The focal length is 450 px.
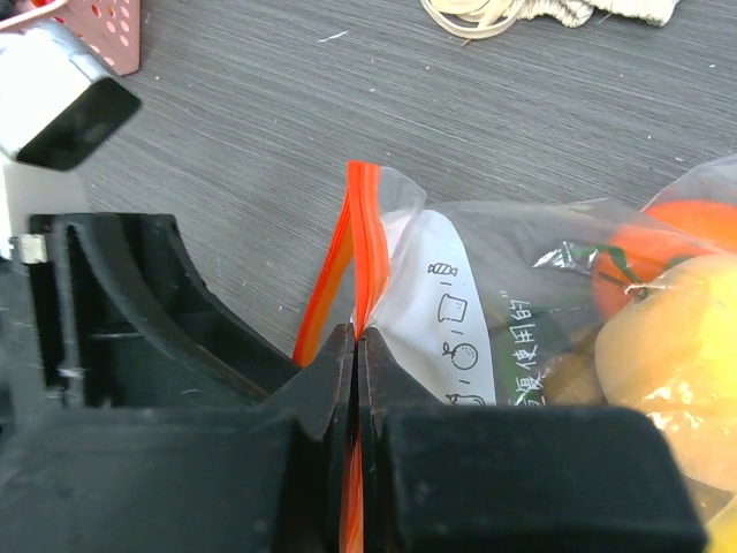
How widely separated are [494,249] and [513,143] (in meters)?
0.074

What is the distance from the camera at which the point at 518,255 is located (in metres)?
0.276

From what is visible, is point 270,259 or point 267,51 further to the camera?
point 267,51

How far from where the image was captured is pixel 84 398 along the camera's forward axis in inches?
5.22

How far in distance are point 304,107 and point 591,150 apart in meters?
0.203

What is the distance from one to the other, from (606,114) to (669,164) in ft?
0.160

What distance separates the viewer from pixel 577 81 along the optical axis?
0.294 meters

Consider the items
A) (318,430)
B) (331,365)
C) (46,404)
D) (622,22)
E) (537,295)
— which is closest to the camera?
(318,430)

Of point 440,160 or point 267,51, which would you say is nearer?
point 440,160

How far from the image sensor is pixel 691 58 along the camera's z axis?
279 millimetres

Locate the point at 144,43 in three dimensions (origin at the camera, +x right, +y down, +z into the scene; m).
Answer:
(-0.195, -0.213, 0.400)

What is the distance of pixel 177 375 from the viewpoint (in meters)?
0.150

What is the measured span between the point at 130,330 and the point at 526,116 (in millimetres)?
269

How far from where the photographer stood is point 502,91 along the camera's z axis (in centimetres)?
30.5

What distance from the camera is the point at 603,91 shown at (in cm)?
28.8

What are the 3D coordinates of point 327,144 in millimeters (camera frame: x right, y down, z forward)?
(-25, -100, 331)

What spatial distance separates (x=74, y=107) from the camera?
5.69 inches

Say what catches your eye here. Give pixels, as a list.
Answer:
- yellow lemon [674, 334]
- orange fruit [645, 248]
